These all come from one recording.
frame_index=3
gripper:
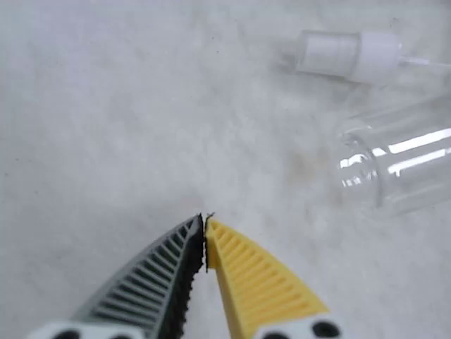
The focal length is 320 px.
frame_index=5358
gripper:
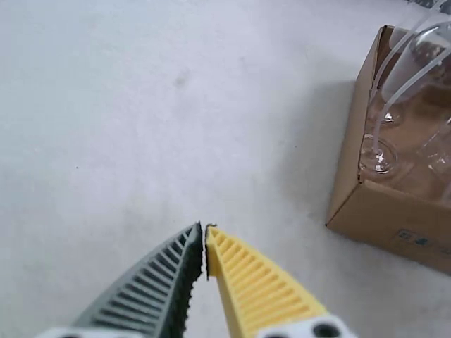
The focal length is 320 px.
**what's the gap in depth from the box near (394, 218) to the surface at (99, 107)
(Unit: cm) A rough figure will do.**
around 7 centimetres

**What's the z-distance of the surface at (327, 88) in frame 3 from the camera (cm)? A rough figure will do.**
around 15 centimetres

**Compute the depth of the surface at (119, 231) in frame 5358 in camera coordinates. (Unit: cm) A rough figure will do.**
around 19 centimetres

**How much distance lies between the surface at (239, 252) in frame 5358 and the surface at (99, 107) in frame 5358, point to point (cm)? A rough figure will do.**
around 18 centimetres

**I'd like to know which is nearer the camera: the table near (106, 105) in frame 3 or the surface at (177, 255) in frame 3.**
the surface at (177, 255) in frame 3

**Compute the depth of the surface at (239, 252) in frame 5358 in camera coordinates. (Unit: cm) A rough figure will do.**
around 12 centimetres

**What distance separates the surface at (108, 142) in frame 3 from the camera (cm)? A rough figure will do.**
around 15 centimetres

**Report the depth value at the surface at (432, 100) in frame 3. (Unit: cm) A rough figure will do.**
around 15 centimetres

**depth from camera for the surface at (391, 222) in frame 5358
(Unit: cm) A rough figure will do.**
around 17 centimetres

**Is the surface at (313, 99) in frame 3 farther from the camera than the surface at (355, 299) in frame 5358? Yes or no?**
no

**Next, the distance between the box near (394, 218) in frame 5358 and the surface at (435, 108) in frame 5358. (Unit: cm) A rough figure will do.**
around 15 centimetres

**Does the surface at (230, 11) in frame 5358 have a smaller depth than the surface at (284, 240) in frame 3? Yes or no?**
no

